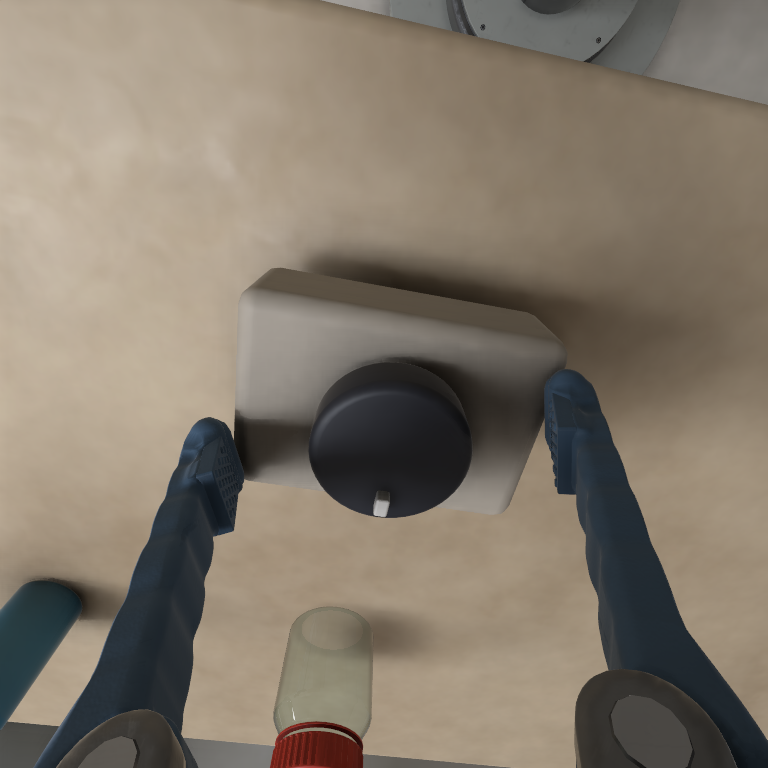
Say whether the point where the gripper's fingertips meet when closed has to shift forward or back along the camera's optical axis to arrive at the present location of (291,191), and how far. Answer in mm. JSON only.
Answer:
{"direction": "forward", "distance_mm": 29}

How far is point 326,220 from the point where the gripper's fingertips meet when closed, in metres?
0.109

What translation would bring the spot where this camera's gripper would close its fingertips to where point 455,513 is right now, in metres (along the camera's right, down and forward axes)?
(0.048, 0.072, 0.120)

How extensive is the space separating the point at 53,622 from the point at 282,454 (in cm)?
27.0

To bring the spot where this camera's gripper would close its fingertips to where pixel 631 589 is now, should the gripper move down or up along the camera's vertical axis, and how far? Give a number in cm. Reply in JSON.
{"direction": "down", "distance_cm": 2.0}

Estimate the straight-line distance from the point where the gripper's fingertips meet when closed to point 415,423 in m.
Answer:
0.031

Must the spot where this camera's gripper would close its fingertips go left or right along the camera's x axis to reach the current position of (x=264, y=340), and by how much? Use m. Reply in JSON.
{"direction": "left", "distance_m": 0.046}

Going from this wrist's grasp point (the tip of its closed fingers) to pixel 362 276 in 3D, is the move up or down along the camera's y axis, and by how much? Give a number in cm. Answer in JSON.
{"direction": "up", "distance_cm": 7.4}

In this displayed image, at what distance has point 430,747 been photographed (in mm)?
434

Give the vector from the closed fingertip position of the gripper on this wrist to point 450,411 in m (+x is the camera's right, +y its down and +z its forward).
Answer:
(0.021, -0.009, -0.031)

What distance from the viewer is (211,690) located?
0.389m

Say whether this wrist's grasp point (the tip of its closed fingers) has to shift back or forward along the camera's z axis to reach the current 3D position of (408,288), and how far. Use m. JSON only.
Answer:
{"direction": "forward", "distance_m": 0.050}

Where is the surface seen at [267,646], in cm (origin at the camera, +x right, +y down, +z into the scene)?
(-9.8, 22.2, 36.1)

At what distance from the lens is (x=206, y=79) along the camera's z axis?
7.30 inches

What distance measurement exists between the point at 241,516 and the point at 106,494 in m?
0.090

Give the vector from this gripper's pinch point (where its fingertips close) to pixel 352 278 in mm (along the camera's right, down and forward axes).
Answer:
(-18, -73, 48)

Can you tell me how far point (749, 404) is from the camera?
0.258 metres

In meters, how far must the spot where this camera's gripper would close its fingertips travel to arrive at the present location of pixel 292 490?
0.138

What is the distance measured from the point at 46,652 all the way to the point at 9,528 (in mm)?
90

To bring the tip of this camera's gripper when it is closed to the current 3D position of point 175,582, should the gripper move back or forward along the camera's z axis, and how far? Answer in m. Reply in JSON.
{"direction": "back", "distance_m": 0.073}
